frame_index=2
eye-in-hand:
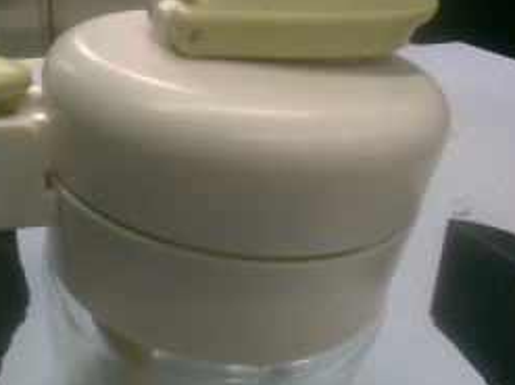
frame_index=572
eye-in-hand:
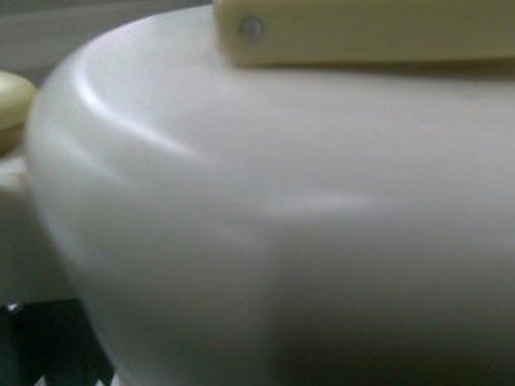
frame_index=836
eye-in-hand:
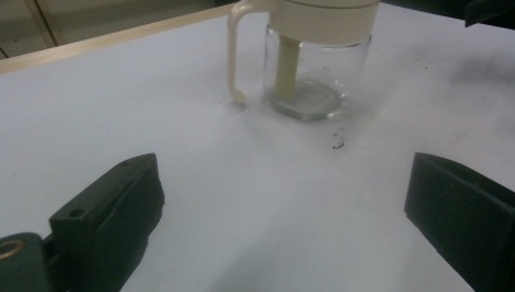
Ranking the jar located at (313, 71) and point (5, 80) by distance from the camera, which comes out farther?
point (5, 80)

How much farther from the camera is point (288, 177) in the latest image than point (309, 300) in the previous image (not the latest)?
15.2 cm

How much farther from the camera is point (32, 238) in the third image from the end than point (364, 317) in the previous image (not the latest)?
15.9 cm

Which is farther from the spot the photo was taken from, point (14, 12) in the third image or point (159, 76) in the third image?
point (14, 12) in the third image

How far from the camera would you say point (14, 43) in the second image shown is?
112.8 cm

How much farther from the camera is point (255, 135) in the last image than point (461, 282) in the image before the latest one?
18.8 cm

